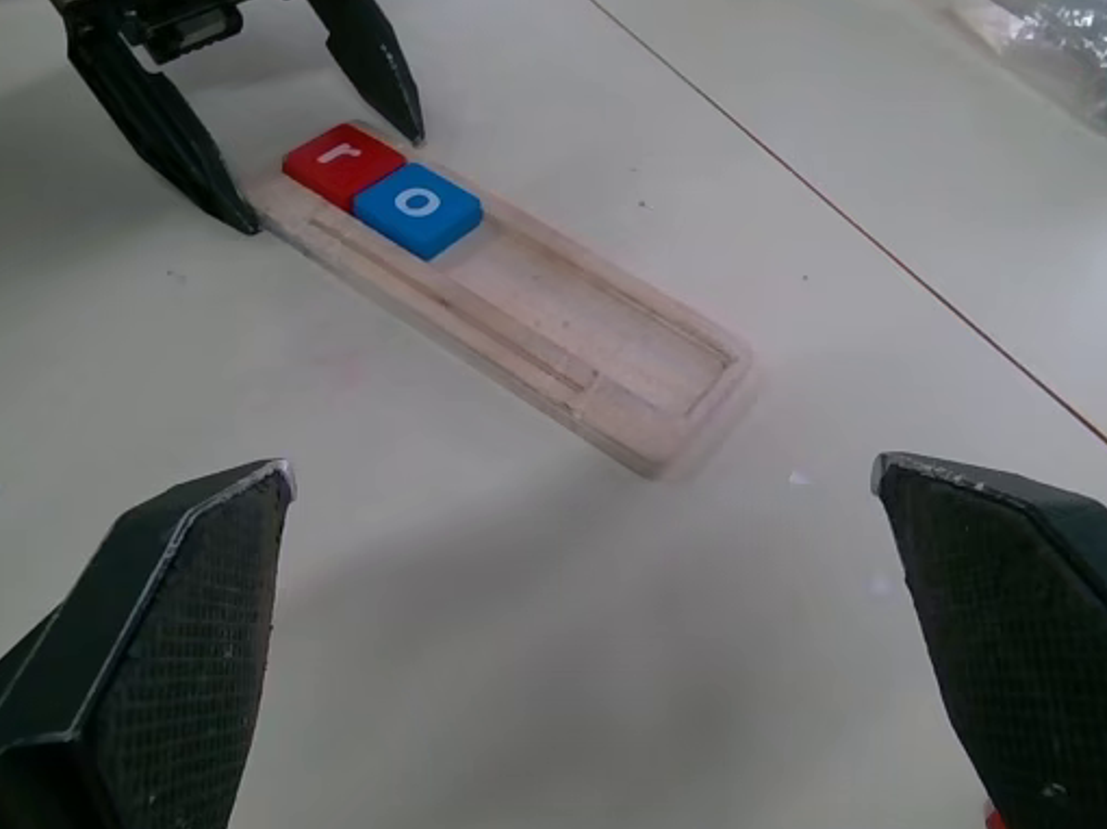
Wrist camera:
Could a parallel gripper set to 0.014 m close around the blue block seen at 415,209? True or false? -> False.
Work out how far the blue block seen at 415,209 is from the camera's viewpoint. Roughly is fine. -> Close to 27 cm.
